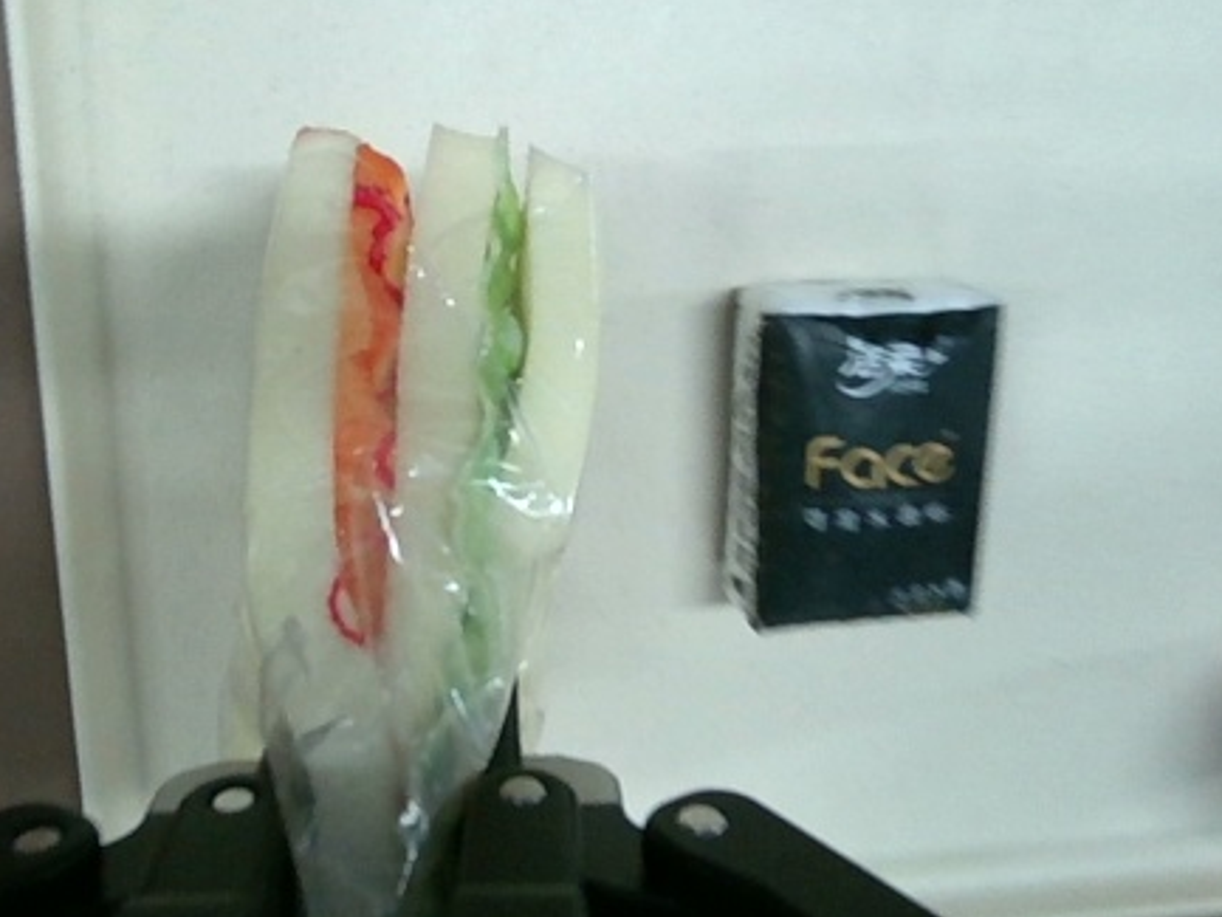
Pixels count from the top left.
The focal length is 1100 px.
Operator: The black packet at [862, 379] width in cm? Roughly is fine.
Robot: about 6 centimetres
